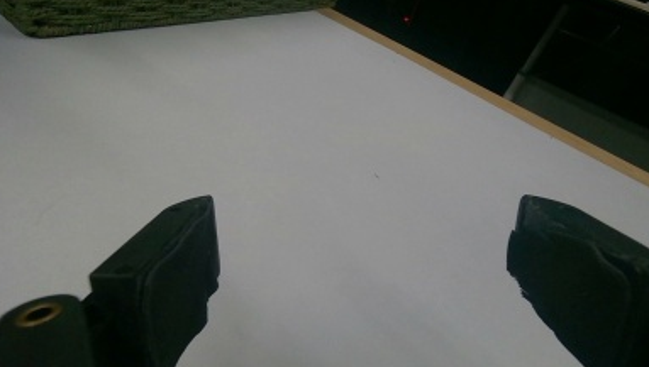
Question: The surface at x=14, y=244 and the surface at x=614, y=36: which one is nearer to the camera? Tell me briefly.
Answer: Looks like the surface at x=14, y=244.

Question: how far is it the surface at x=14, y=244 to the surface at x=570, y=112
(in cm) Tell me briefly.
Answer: Roughly 181.9 centimetres in a straight line.

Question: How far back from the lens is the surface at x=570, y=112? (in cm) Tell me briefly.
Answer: It's roughly 151.9 centimetres from the lens.

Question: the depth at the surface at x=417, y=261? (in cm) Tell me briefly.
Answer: The surface at x=417, y=261 sits about 20.6 centimetres away.

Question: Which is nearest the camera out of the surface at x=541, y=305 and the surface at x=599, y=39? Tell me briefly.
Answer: It looks like the surface at x=541, y=305 is nearer.

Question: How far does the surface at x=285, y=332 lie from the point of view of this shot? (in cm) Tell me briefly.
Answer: 15.6 centimetres or so.

